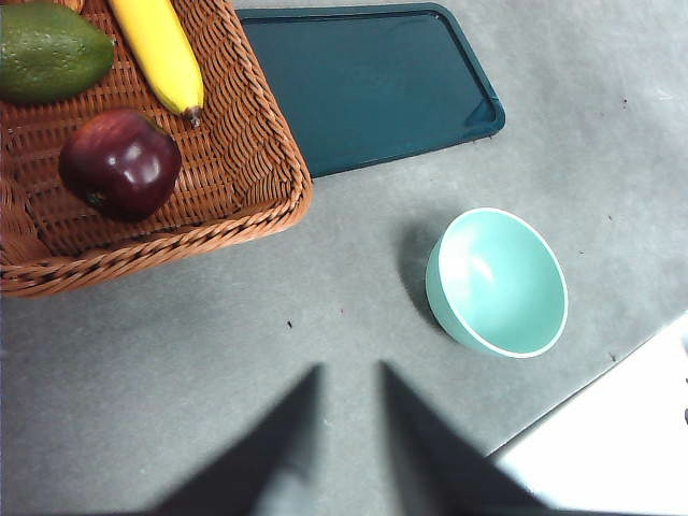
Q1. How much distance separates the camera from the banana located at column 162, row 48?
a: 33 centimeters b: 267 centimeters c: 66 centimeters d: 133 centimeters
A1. a

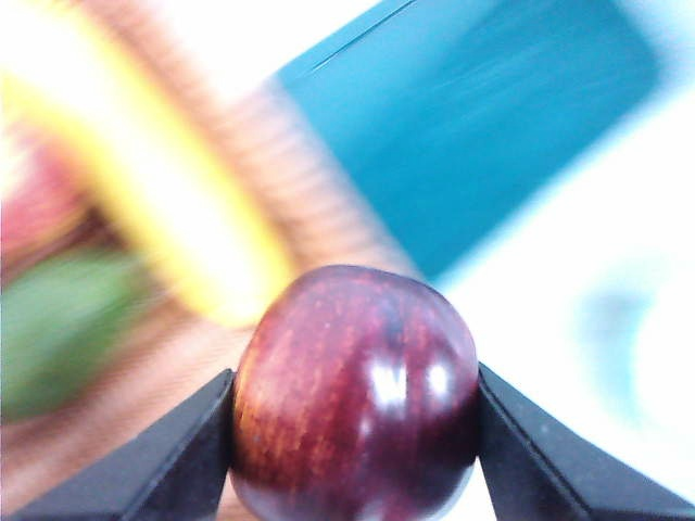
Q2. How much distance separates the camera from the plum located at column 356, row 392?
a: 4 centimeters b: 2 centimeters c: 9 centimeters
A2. c

